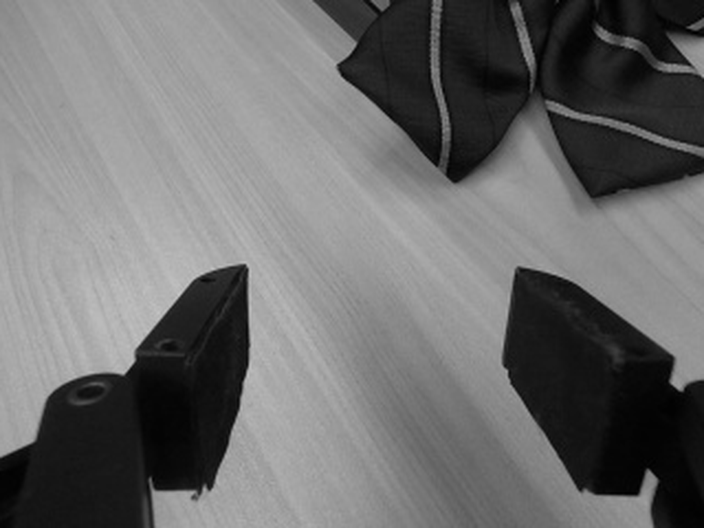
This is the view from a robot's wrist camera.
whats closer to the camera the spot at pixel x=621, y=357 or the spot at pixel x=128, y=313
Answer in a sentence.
The spot at pixel x=621, y=357 and the spot at pixel x=128, y=313 differ in depth, and the closer of them is the spot at pixel x=621, y=357.
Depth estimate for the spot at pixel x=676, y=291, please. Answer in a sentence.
Measured from the camera, the spot at pixel x=676, y=291 is 16.1 centimeters away.
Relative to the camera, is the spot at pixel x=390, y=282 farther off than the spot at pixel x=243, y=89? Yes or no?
no
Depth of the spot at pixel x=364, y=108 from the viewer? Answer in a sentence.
The spot at pixel x=364, y=108 has a depth from the camera of 19.6 centimeters.
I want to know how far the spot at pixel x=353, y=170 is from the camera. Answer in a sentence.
The z-distance from the camera to the spot at pixel x=353, y=170 is 18.8 centimeters.
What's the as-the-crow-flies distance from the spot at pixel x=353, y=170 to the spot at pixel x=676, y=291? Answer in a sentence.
A straight line from the spot at pixel x=353, y=170 to the spot at pixel x=676, y=291 would be 11.9 centimeters long.
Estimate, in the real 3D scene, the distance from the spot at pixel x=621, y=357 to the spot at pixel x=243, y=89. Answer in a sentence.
The estimated distance from the spot at pixel x=243, y=89 to the spot at pixel x=621, y=357 is 18.7 centimeters.
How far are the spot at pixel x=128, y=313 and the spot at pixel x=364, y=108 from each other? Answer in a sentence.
The real-world distance between the spot at pixel x=128, y=313 and the spot at pixel x=364, y=108 is approximately 12.4 centimeters.
